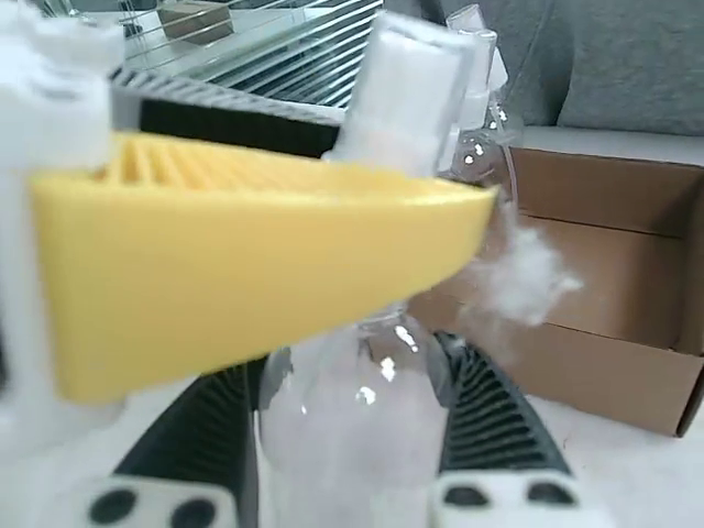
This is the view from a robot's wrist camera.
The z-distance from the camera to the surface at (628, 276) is 29.4cm.
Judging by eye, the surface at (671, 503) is 19.5cm from the camera.
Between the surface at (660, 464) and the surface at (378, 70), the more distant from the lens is the surface at (660, 464).
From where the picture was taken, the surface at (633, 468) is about 20.7cm away.
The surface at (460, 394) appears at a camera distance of 10.3cm.
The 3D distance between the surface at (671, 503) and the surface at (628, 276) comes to 13.6cm.
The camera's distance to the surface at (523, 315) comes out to 27.8cm.
